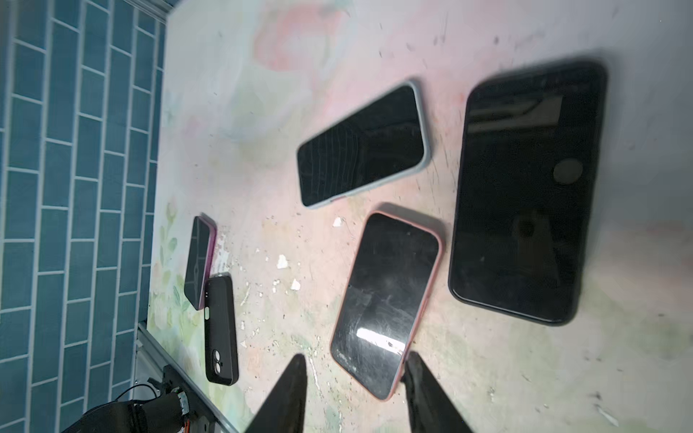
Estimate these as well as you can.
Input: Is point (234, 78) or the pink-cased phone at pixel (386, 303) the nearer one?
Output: Looks like the pink-cased phone at pixel (386, 303).
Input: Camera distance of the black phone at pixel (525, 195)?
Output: 6.2 inches from the camera.
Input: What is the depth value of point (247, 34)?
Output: Point (247, 34) sits about 14.6 inches away.
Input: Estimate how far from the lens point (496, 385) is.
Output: It's 6.8 inches away.
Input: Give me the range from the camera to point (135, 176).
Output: Point (135, 176) sits about 23.5 inches away.
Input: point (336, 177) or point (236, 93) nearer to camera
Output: Pretty sure it's point (336, 177).
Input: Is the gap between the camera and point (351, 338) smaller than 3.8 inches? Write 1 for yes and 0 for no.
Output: 0
